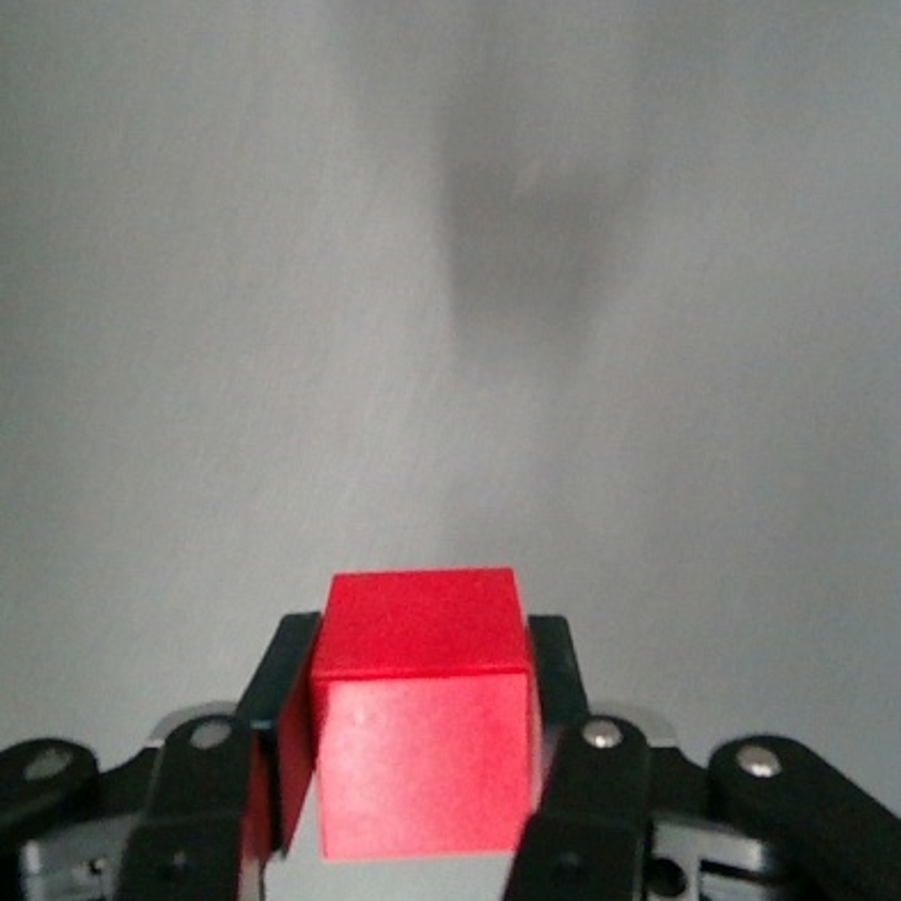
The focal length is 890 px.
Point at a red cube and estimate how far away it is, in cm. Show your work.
Location: (420, 730)
Edge pixels: (419, 572), (432, 856)
Size in pixels = sqrt((432 - 419)**2 + (856 - 572)**2) = 284 px
True size ~ 4.5 cm
Distance from the camera = focal length * true size / size in pixels = 890 * 4.5 / 284 = 14.1 cm
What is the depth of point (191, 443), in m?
0.257
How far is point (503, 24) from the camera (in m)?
0.223
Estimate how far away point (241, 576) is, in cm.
27.0
